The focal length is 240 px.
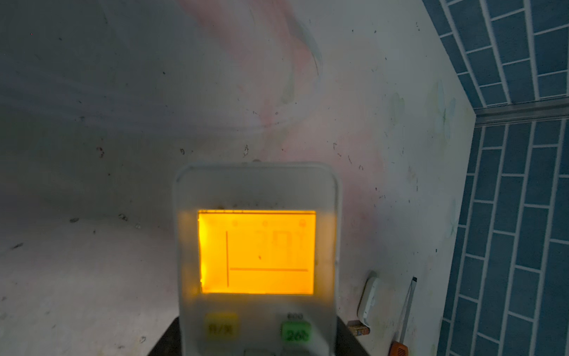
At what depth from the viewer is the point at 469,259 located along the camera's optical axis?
2.038 ft

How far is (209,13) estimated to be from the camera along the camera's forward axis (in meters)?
0.150

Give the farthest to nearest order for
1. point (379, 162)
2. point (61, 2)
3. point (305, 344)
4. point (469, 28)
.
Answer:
point (469, 28)
point (379, 162)
point (61, 2)
point (305, 344)

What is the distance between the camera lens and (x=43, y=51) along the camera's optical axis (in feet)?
0.314

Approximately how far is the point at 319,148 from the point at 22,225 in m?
0.211

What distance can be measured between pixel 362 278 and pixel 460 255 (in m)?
0.474

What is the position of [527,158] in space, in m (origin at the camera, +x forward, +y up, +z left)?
(0.609, 0.039, -0.537)

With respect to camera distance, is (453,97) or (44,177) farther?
(453,97)

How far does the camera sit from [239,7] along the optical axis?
6.52 inches

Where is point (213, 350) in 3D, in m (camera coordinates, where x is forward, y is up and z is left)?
(0.070, -0.051, 0.023)

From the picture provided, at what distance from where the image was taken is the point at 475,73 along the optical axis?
1.805ft

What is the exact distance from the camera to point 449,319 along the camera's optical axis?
2.009 feet

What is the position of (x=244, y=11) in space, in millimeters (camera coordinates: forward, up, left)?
(169, 109, 30)

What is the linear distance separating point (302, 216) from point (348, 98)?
214 millimetres

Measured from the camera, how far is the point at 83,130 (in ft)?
0.347

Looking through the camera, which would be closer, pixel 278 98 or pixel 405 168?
pixel 278 98

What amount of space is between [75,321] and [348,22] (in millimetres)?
310

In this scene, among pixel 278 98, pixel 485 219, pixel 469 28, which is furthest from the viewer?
pixel 485 219

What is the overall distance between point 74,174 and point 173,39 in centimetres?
8.9

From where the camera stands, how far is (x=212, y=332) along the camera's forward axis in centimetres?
7.1

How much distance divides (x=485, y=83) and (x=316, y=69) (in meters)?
0.535

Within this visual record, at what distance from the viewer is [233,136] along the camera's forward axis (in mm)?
166

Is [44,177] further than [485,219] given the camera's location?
No
